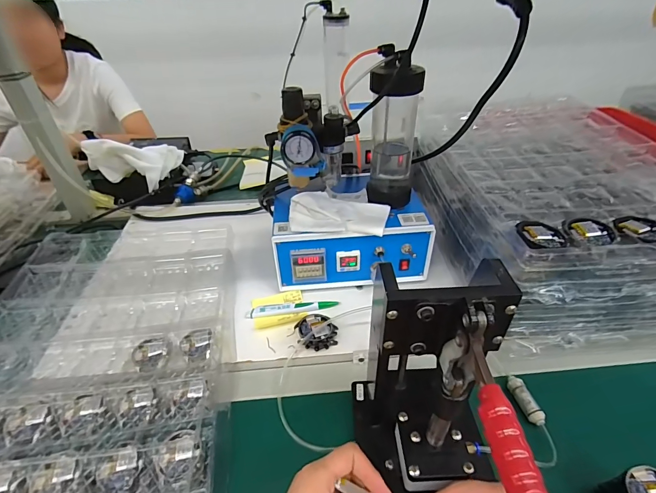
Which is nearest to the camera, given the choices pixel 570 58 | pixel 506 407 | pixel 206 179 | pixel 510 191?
pixel 506 407

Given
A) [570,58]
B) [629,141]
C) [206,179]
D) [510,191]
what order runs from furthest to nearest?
1. [570,58]
2. [206,179]
3. [629,141]
4. [510,191]

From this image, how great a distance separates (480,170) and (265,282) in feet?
1.251

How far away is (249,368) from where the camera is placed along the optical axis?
1.480 ft

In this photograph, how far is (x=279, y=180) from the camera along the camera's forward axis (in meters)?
0.585

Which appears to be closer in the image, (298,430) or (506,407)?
(506,407)

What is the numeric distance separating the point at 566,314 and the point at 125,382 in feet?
1.727

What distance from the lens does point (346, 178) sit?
0.631 metres

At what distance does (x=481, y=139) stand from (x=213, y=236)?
0.514 meters

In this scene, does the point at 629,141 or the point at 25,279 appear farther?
the point at 629,141

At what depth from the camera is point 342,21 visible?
2.192 feet

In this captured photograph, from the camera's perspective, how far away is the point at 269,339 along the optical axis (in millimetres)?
483

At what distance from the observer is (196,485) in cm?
33.0

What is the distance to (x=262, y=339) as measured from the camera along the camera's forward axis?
48.3 centimetres

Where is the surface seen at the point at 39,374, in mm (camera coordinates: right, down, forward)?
(-367, 163, 450)

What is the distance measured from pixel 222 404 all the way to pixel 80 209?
0.599 metres

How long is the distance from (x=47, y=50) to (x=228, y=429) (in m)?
1.144

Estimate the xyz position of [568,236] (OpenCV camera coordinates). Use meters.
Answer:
(0.263, -0.011, 0.386)

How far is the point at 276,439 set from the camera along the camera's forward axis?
0.387m

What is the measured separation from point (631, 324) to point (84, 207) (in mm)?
972

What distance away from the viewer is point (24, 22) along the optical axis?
88.9 centimetres

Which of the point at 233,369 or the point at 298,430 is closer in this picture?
the point at 298,430

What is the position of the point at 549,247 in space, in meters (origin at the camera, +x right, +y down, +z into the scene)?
(0.232, 0.001, 0.370)
